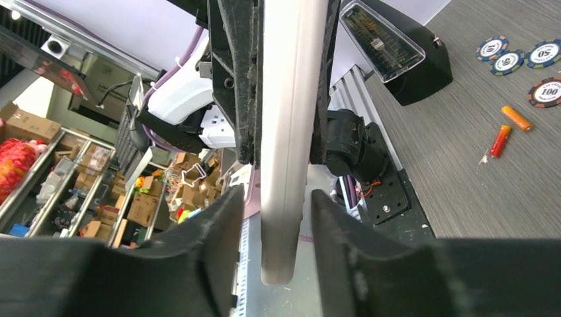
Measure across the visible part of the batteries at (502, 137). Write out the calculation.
Actual span ≈ 4.4 cm
Edge pixels: (493, 157), (508, 125)
Span in the image = √((508 − 493)² + (157 − 125)²) = 35 px
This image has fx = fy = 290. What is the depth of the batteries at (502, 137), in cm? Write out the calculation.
Distance = focal length × actual span ÷ span in the image = 290 × 4.4 ÷ 35 = 36.5 cm
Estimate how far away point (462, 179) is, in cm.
37.7
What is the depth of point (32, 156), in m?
3.13
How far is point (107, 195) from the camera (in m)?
3.49
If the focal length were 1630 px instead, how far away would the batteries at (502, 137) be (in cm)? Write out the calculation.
Distance = focal length × actual span ÷ span in the image = 1630 × 4.4 ÷ 35 = 204.9 cm
